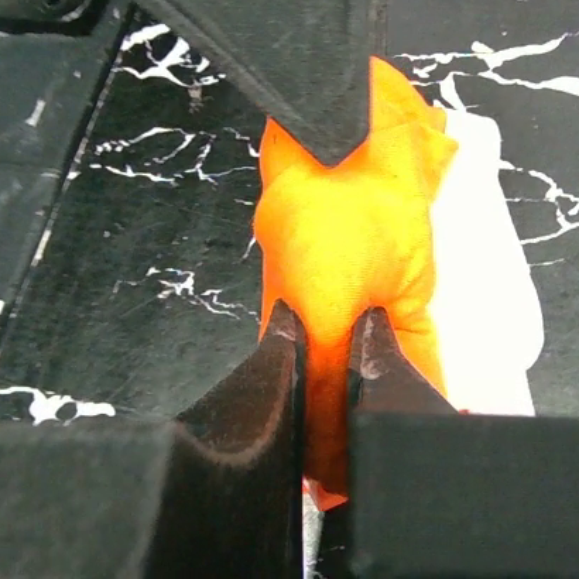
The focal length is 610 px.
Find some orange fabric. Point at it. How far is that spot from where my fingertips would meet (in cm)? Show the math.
Where the fingertips would meet: at (337, 319), depth ~ 14.9 cm
Orange fabric: at (341, 226), depth ~ 12.9 cm
Ahead = object depth - fingertip depth = 12.9 - 14.9 = -2.0 cm
Right of the fingertips ~ 0.2 cm
Down from the fingertips ~ -2.2 cm
Total distance = sqrt(ahead**2 + right**2 + down**2) = sqrt((-2.0)**2 + 0.2**2 + (-2.2)**2) = 3.0 cm
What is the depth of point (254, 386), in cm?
9.3
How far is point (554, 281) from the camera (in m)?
0.181
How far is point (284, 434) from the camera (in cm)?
7.3
